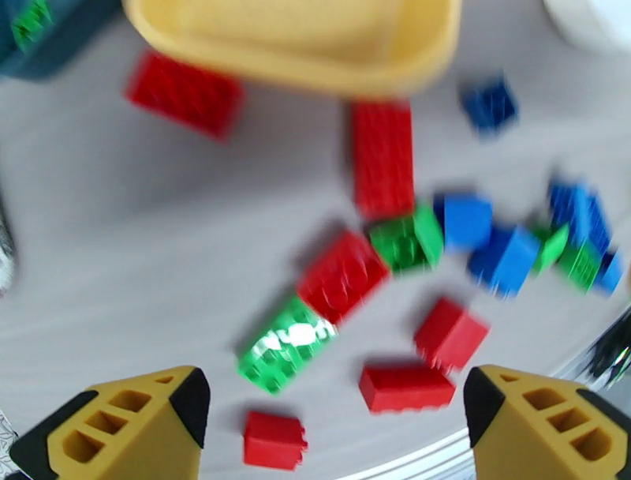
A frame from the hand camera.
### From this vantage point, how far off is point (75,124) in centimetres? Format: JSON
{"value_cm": 15.7}

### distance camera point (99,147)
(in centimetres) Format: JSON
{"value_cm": 16.5}

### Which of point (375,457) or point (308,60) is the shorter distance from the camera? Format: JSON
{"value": "point (308,60)"}

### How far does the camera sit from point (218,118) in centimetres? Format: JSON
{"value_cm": 15.8}

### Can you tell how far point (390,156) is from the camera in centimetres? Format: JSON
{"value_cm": 18.0}

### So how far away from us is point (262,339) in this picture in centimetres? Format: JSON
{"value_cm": 18.6}

